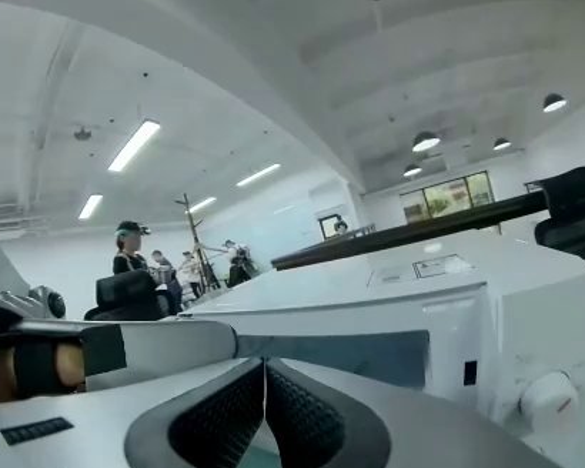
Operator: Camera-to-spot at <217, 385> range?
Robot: 0.07 metres
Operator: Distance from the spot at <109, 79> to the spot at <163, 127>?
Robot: 1.17 metres
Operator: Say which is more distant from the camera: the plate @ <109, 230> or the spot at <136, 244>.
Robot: There isn't a plate in this view.
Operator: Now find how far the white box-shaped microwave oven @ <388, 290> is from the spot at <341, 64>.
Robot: 3.62 metres
